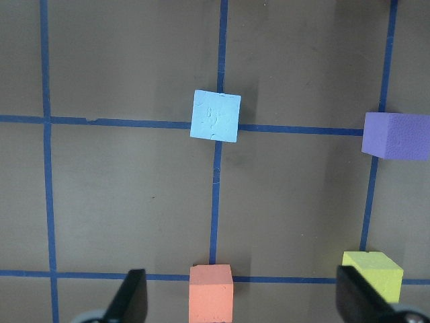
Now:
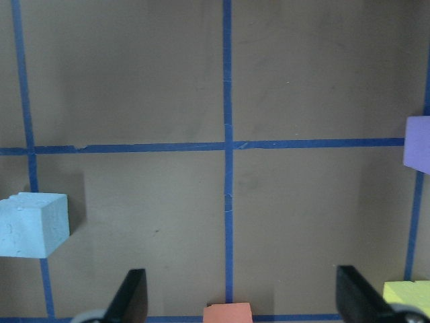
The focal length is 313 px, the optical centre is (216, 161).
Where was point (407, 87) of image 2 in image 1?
[367, 87]
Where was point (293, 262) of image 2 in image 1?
[267, 230]
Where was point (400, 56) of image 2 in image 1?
[363, 61]
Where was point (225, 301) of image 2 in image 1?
[209, 262]
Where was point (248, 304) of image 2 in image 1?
[228, 266]
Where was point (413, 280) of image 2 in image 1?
[367, 251]
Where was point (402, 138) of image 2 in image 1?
[361, 130]
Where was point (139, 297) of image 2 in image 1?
on the gripper
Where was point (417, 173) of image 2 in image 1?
[372, 158]
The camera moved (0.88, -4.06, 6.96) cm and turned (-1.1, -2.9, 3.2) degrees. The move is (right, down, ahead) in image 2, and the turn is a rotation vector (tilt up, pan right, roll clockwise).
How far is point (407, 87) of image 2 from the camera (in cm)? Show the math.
Same point in image 1: (367, 87)
Lens distortion: small
Corrected for the turn = (367, 87) rotated by (1.1, 2.9, -3.2) degrees = (383, 70)
Shift in x = 383 − 407 = -24 px
Pixels from centre = 383 − 216 = 167 px
Depth = (focal length × move right − pixels from centre × move ahead) ÷ shift = (313 × 0.88 − 167 × 6.96) ÷ (-24) = (275.44 − 1162.32) ÷ (-24) = -886.88 ÷ (-24) = 37.0 cm
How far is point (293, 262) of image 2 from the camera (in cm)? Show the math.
Same point in image 1: (267, 230)
Lens distortion: small
Corrected for the turn = (267, 230) rotated by (1.1, 2.9, -3.2) degrees = (287, 221)
Shift in y = 221 − 262 = -41 px
Pixels from centre = 221 − 161 = 60 px
Depth = (focal length × move down − pixels from centre × move ahead) ÷ shift = (313 × (-4.06) − 60 × 6.96) ÷ (-41) = (-1270.78 − 417.6) ÷ (-41) = -1688.38 ÷ (-41) = 41.2 cm
